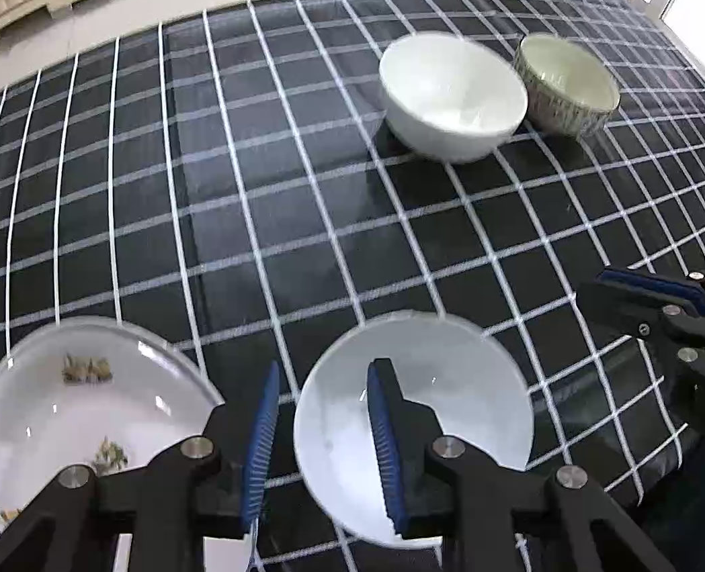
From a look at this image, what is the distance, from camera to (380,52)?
0.343 meters

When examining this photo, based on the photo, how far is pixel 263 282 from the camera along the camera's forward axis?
25.5cm

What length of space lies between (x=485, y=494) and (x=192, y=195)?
0.270m

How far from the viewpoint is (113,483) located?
6.8cm

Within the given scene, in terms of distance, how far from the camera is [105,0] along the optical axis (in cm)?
100.6

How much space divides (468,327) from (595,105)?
278 mm

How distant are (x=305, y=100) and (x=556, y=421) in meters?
0.307

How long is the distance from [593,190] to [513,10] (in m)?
0.277

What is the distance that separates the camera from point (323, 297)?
256 mm

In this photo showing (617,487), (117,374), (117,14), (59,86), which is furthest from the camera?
(117,14)

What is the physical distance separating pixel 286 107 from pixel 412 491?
0.306 metres

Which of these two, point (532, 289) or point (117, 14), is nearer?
point (532, 289)

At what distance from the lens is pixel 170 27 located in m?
0.342

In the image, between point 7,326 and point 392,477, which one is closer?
point 392,477

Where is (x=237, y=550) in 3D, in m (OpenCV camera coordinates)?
(-0.052, 0.128, 0.162)

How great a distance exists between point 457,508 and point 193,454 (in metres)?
0.052

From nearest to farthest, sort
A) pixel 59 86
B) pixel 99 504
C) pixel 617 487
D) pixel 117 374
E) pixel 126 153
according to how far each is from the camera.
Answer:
pixel 99 504 → pixel 117 374 → pixel 617 487 → pixel 126 153 → pixel 59 86

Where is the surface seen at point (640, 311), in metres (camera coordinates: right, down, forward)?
(0.104, 0.011, 0.122)

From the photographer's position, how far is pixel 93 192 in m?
0.268

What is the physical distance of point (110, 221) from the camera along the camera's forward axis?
261 millimetres

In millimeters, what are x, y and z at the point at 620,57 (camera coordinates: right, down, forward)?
(368, -295, 401)

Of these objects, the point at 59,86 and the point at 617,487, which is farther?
the point at 59,86

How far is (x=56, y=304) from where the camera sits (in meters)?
0.235
